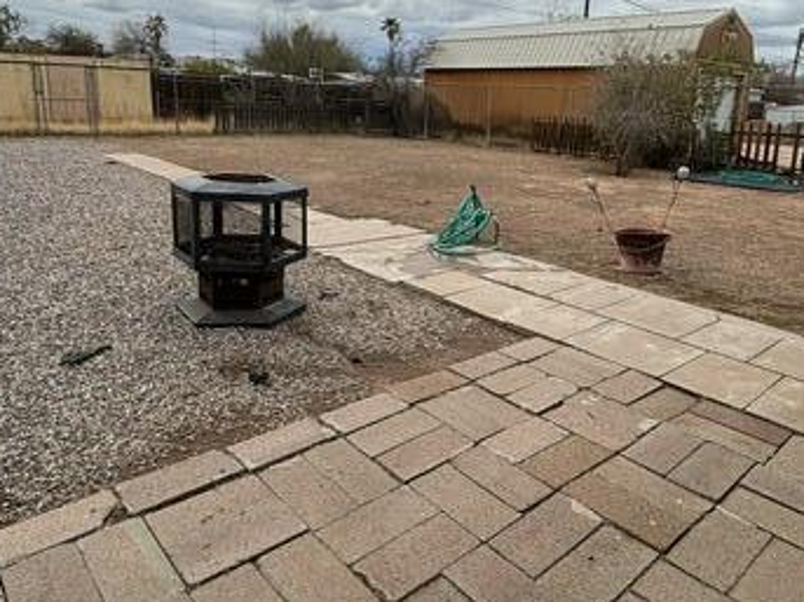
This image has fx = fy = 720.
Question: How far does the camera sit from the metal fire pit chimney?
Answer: ~401 centimetres

